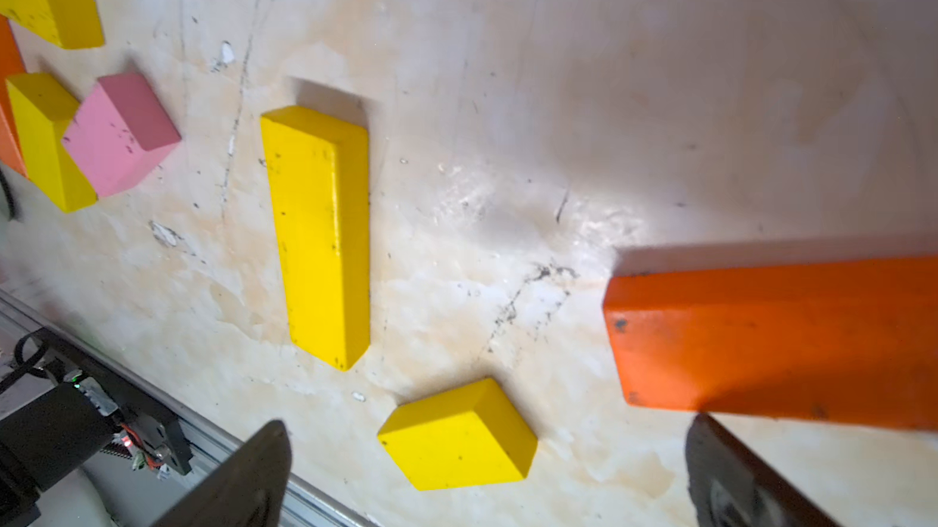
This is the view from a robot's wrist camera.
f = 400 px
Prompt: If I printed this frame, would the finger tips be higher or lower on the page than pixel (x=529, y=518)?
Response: The finger tips are higher in the frame.

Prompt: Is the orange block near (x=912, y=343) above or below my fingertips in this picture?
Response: The orange block near (x=912, y=343) appears above the fingertips in the picture.

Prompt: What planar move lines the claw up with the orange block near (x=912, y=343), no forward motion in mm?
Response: Roughly 80 mm to the right and 36 mm up.

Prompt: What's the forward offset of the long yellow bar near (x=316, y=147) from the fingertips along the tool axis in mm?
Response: The long yellow bar near (x=316, y=147): 46 mm.

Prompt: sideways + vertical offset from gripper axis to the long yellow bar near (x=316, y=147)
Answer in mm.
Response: In the tool frame, pointing the fingers straight at the long yellow bar near (x=316, y=147) calls for a shift of 46 mm to the left and 55 mm up.

